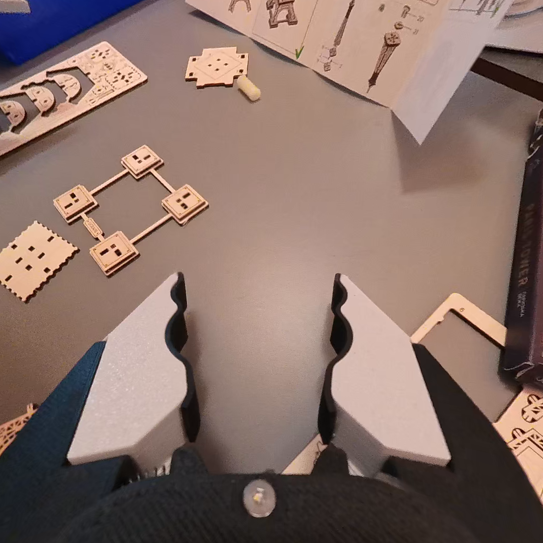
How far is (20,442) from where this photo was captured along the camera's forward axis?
5.6 cm

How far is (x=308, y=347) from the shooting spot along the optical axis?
0.515ft

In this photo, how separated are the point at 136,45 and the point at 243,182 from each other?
0.227 m

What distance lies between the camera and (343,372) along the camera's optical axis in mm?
77

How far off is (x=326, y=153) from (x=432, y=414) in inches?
7.99

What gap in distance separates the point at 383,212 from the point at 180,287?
0.146 meters

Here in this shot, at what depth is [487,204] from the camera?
0.654ft

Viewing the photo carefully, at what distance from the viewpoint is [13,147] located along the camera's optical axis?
9.60 inches

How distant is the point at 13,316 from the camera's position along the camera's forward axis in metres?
0.171

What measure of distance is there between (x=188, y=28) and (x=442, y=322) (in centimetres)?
37.6

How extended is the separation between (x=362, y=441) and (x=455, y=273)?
0.486 feet

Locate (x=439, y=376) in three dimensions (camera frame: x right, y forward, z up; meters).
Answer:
(0.046, 0.077, -0.029)

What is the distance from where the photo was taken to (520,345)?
0.462 feet

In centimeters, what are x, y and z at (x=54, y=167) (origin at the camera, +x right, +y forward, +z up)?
(-17.7, 23.5, 8.2)

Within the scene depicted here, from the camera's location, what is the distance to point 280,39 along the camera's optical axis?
0.285m

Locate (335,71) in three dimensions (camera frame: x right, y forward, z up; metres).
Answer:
(0.054, 0.263, 0.166)

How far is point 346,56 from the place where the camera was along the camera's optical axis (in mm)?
255

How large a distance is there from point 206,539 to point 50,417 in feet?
0.154
